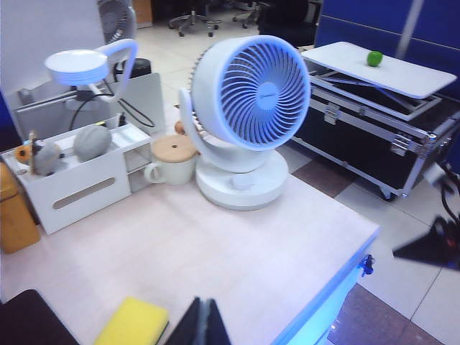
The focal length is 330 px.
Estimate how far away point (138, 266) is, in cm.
56.2
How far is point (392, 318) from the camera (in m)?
1.293
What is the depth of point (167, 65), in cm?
337.2
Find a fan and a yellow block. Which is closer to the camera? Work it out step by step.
Fan: pixel (248, 97), depth ≈ 55.3 cm
Yellow block: pixel (138, 323), depth ≈ 45.0 cm
Compare the depths: 45.0 < 55.3
Answer: yellow block
